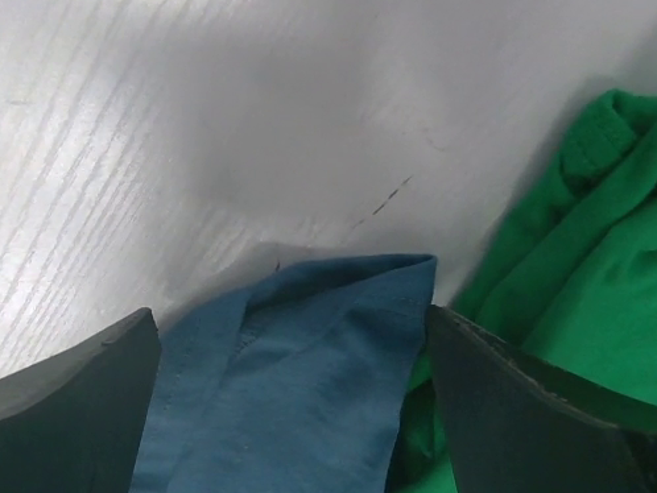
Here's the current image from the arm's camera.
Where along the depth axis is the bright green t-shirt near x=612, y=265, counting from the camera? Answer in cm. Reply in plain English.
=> The bright green t-shirt near x=612, y=265 sits 13.1 centimeters from the camera.
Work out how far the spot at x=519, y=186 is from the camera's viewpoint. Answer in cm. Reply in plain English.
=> The range from the camera to the spot at x=519, y=186 is 15.3 centimeters.
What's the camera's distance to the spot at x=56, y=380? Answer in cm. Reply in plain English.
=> The spot at x=56, y=380 is at a depth of 8.7 centimeters.
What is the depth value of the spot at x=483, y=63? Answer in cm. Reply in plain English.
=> The spot at x=483, y=63 appears at a camera distance of 13.5 centimeters.
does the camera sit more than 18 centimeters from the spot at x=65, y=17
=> no
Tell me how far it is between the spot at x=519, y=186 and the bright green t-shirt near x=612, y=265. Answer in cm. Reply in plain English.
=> The distance from the spot at x=519, y=186 to the bright green t-shirt near x=612, y=265 is 3.5 centimeters.
